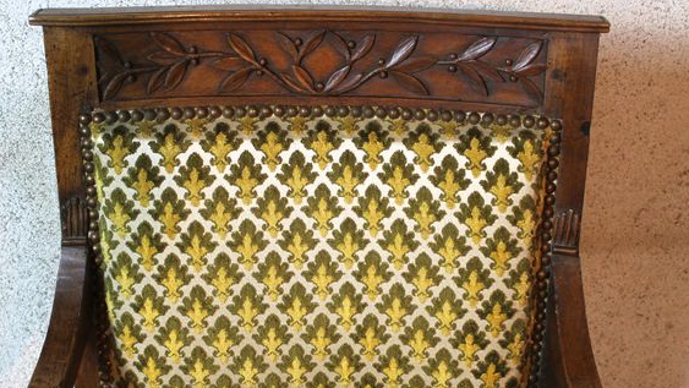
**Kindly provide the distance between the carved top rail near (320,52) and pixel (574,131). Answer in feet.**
0.8ft

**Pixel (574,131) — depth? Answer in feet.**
4.5ft

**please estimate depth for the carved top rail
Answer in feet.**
4.5ft

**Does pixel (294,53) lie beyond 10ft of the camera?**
no

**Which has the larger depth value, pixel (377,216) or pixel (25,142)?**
pixel (25,142)

